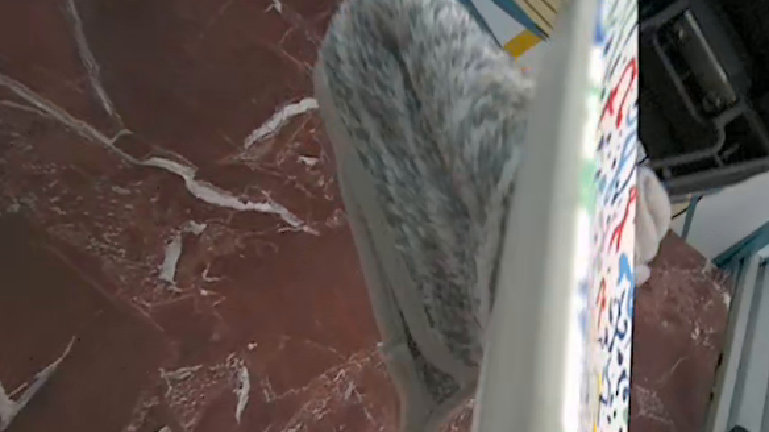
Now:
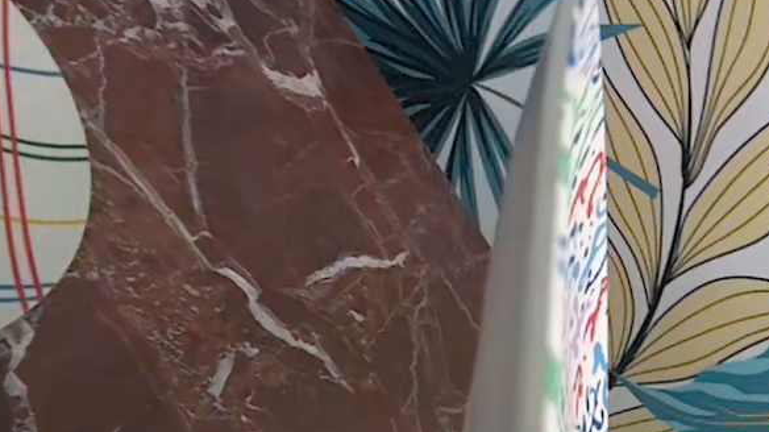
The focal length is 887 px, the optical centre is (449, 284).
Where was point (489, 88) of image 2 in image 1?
out of view
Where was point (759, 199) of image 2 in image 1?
out of view
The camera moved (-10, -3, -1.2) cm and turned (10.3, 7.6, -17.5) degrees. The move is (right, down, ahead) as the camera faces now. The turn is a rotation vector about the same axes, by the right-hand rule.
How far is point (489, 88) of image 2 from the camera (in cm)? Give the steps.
Same point in image 1: out of view, so can't triangulate
Estimated depth ≈ 82.3 cm
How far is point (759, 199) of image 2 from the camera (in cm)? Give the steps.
Same point in image 1: out of view, so can't triangulate
Estimated depth ≈ 74.9 cm
